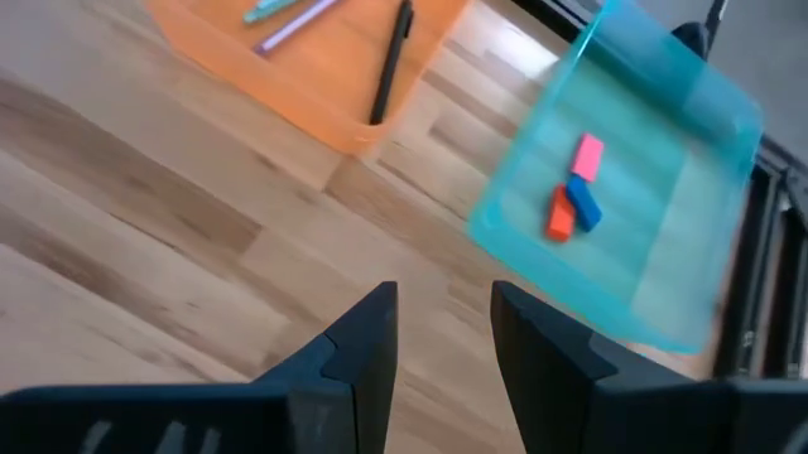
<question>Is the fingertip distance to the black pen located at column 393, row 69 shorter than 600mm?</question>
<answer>yes</answer>
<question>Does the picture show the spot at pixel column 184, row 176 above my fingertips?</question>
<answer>yes</answer>
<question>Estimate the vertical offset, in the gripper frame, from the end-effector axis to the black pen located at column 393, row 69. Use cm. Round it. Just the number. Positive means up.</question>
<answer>6</answer>
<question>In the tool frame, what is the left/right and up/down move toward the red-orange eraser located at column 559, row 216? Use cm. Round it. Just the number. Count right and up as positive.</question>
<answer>(11, -6)</answer>
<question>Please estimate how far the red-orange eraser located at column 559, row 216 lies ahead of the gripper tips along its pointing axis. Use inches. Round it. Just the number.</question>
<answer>9</answer>
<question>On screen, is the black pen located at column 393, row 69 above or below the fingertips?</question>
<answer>above</answer>
